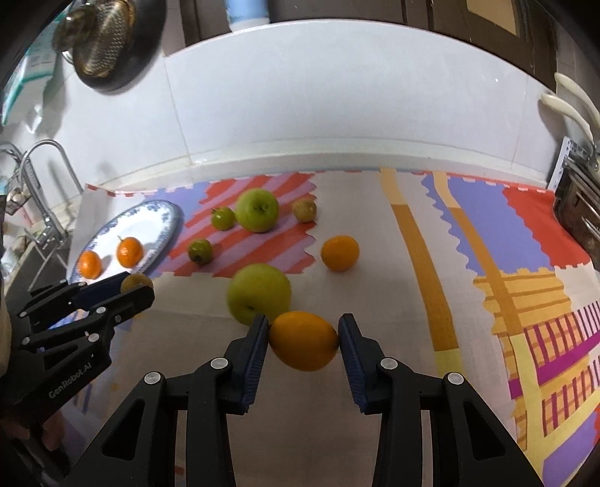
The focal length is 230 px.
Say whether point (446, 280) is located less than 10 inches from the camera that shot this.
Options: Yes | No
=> Yes
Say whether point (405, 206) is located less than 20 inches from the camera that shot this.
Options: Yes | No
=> Yes
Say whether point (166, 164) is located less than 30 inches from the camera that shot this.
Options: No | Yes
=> Yes
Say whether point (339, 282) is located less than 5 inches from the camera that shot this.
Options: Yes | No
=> No
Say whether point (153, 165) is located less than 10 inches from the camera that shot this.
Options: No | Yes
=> No
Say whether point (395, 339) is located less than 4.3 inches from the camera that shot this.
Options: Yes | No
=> No
